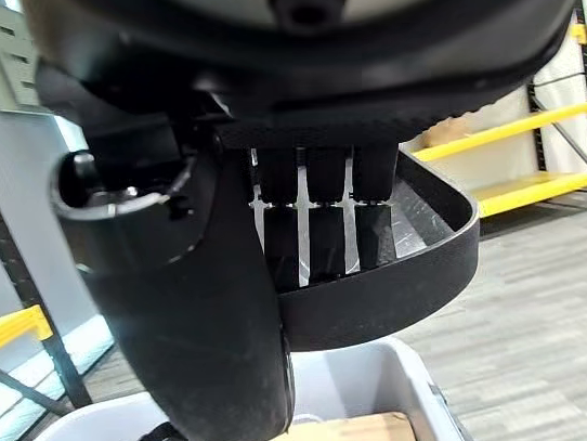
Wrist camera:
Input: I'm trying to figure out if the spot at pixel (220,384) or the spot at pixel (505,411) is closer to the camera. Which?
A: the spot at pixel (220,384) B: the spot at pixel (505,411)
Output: A
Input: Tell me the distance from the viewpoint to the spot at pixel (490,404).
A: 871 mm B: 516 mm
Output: A
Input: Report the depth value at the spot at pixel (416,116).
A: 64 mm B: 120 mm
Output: A
